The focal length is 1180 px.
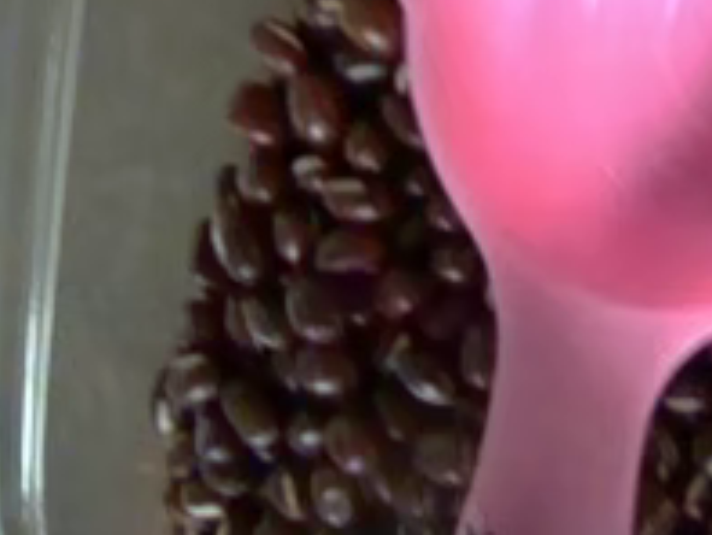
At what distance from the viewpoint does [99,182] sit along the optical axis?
22.3 centimetres

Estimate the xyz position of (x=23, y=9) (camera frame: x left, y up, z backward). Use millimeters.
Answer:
(55, 44, -216)

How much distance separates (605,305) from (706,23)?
26 mm

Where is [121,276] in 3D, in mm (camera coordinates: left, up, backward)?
(41, -1, -231)

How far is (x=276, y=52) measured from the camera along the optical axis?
0.398 feet

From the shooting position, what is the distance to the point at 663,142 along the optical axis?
0.332ft

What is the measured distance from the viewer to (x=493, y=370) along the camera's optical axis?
119 mm

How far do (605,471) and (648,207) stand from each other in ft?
0.080

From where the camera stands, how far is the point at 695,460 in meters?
0.112

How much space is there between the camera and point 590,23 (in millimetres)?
101

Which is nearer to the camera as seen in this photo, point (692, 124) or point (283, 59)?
point (692, 124)

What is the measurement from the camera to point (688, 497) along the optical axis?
11.4 cm

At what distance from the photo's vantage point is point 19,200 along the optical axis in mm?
236

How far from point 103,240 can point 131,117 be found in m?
0.028

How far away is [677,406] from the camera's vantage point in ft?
0.367

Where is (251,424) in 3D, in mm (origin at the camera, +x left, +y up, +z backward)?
(10, -17, -135)

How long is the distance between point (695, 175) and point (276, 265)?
1.95 inches

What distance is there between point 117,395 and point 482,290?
14.0 centimetres

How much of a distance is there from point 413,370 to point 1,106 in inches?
5.12
